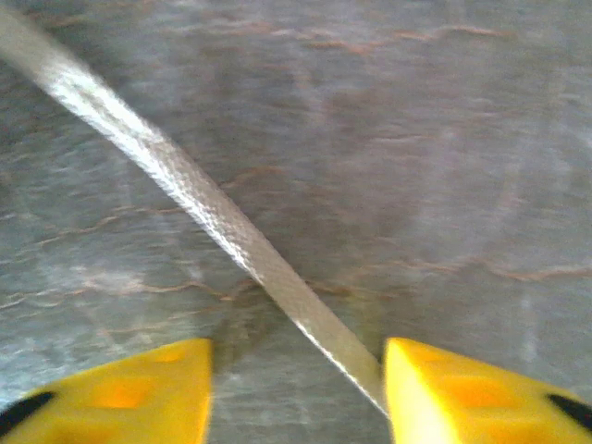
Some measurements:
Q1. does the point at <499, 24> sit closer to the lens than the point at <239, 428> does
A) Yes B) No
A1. A

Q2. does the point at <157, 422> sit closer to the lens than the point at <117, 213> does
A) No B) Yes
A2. B

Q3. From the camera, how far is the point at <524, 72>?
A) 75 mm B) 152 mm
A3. A

